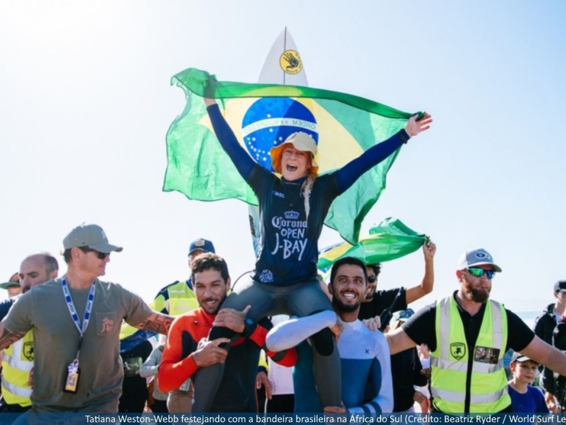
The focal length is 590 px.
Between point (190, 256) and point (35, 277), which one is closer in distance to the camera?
point (35, 277)

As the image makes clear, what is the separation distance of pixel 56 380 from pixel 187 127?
8.41 ft

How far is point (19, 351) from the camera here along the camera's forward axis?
5065mm

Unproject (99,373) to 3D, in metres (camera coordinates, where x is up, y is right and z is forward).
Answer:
(-1.13, -1.29, 4.18)

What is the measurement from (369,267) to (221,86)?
2453mm

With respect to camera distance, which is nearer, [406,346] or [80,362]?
[80,362]

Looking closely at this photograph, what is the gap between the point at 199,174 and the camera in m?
5.61

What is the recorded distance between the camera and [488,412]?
15.4 ft

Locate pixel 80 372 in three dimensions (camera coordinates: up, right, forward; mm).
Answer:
(-1091, -1382, 4064)

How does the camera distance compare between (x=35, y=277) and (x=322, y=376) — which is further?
(x=35, y=277)

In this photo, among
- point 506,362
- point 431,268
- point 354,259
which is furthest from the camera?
point 506,362

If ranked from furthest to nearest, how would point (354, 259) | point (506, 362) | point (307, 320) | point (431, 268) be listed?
point (506, 362) > point (431, 268) > point (354, 259) > point (307, 320)

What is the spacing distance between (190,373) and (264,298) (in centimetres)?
70

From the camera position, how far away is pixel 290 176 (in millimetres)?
4512

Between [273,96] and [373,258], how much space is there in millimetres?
2104

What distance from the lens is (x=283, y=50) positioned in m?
9.30

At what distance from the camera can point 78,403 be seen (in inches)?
160

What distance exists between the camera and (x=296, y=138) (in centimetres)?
446

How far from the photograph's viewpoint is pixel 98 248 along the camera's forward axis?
14.3ft

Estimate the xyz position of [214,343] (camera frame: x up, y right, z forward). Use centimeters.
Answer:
(-84, -43, 379)

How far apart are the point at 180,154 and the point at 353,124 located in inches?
65.4

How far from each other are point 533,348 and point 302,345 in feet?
6.59

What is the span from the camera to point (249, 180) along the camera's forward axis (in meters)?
4.59
